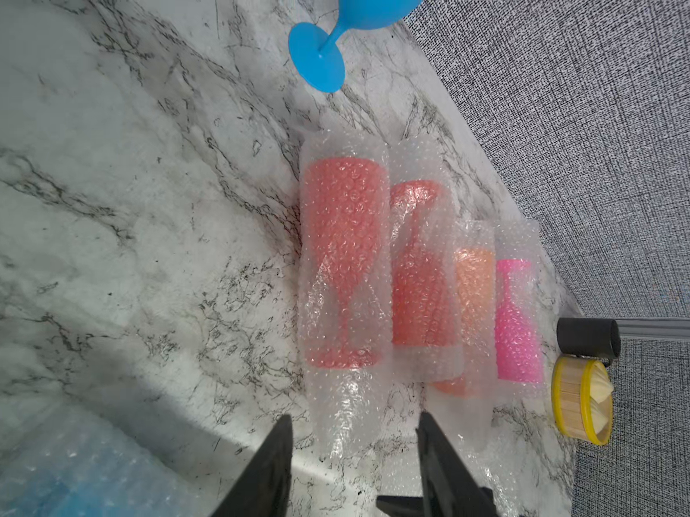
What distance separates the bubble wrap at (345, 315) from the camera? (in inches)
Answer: 9 inches
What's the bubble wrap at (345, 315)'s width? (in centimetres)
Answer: 8 centimetres
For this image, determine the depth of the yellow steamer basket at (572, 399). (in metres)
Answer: 0.58 metres
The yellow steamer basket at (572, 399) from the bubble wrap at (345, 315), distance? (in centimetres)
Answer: 61 centimetres
